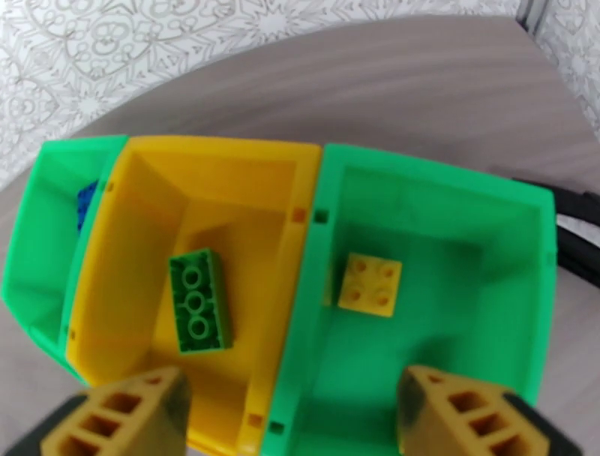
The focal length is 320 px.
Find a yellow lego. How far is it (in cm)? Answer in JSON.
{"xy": [368, 283], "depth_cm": 17.2}
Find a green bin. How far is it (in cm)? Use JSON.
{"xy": [442, 285], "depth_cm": 18.2}
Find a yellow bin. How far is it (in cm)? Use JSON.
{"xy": [217, 225], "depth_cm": 22.0}
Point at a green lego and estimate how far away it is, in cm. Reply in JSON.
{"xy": [197, 299], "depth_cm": 18.8}
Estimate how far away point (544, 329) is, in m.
0.10
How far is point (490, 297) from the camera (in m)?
0.16
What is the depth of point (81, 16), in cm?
18.3
